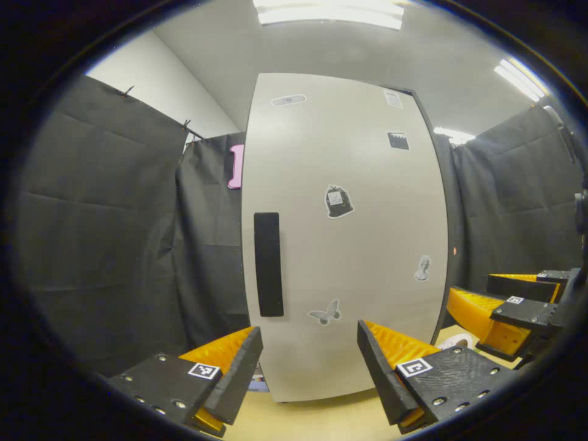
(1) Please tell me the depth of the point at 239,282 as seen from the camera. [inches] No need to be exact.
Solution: 37 in
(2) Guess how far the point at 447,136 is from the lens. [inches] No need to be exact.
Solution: 42 in
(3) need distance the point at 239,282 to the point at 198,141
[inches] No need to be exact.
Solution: 44 in
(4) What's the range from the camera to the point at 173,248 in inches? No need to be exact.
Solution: 38 in
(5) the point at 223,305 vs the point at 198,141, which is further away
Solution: the point at 198,141
